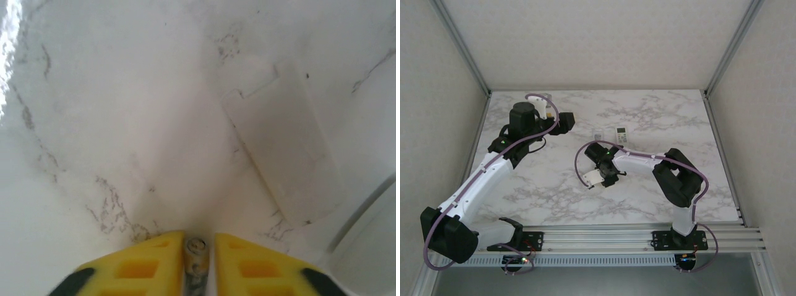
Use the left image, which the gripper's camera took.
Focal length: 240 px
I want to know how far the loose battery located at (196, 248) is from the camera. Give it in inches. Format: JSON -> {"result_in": 3.5}
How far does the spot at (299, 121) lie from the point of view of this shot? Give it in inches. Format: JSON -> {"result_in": 3.1}
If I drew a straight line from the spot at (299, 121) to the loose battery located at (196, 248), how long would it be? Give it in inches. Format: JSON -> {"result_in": 2.2}
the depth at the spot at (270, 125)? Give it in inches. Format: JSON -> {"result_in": 3.1}
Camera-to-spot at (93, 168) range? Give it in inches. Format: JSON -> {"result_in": 2.9}
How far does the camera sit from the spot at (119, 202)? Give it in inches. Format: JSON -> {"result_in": 3.2}
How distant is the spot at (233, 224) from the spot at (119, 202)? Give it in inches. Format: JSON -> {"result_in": 1.7}
